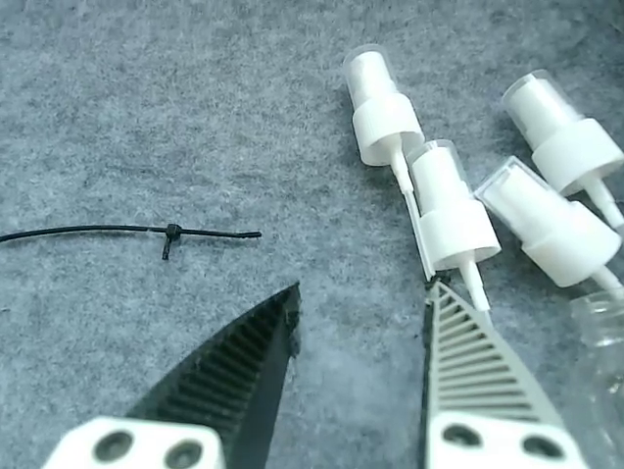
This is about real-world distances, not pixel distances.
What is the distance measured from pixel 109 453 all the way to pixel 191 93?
0.507ft

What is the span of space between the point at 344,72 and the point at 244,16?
5.7 cm

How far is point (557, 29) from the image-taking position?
175mm

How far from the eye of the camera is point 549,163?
0.147 m

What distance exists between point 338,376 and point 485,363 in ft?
0.215

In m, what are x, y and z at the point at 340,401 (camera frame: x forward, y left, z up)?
(0.149, -0.010, -0.056)

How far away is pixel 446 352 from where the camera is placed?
101 mm

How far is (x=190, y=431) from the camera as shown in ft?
0.246

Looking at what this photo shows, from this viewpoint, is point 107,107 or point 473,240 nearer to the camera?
point 473,240

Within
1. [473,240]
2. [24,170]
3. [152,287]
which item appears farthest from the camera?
[24,170]

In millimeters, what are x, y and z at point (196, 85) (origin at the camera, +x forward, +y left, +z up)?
(192, 50, 64)

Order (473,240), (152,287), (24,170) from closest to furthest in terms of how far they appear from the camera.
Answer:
(473,240)
(152,287)
(24,170)

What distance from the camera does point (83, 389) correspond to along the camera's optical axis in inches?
6.41

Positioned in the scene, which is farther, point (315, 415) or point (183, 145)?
point (183, 145)

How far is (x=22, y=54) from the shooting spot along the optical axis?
0.691 ft

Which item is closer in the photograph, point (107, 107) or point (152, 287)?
point (152, 287)

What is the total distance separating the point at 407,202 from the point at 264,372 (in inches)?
3.17

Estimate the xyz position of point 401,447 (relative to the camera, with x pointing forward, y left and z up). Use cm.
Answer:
(14.2, -2.9, -6.8)

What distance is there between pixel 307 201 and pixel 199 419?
0.102 meters

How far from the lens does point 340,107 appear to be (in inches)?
7.06

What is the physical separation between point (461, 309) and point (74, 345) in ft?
0.460

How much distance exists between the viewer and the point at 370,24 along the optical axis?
0.616 feet

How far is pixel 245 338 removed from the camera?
108 millimetres
